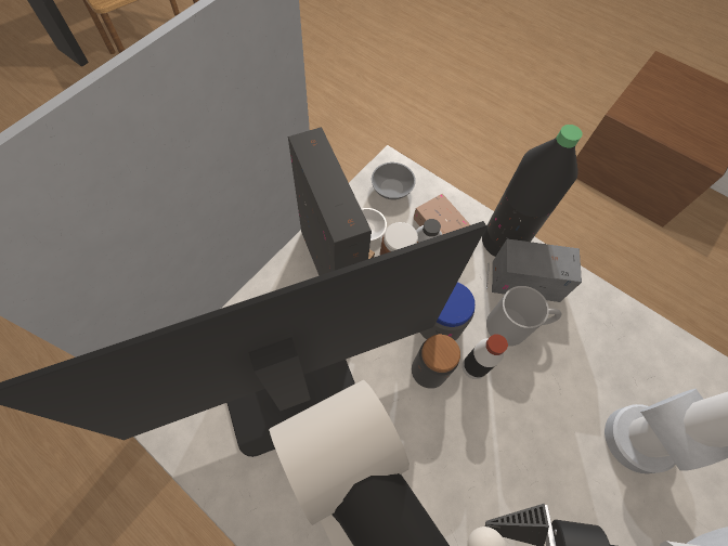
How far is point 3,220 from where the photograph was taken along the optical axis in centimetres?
68.6

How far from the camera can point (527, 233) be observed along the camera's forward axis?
0.86 metres

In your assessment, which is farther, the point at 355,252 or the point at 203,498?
the point at 203,498

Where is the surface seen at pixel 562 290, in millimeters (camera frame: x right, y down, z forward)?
(360, 33, 871)

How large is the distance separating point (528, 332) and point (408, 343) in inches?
8.07

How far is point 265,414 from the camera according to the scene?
785mm

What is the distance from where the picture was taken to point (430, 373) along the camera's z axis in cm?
74.3

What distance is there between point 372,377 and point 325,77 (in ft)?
6.05

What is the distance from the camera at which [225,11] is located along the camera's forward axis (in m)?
0.80

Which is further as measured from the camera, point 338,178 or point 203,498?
point 203,498

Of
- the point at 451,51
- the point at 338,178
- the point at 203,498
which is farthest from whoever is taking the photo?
the point at 451,51

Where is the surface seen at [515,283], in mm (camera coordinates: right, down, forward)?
(275, 19, 870)

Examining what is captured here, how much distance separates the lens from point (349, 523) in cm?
37.9

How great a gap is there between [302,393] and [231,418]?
145mm

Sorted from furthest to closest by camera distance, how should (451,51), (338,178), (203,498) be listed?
(451,51)
(203,498)
(338,178)

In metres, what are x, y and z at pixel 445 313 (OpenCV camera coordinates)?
(0.134, 0.067, 0.780)

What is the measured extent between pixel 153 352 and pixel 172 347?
0.02m

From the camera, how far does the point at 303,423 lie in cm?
38.9

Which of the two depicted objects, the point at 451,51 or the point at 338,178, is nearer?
the point at 338,178

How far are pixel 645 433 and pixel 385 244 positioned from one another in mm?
498

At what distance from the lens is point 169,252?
42.27 inches

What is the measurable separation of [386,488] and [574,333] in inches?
24.89

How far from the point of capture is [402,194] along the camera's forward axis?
1002 millimetres
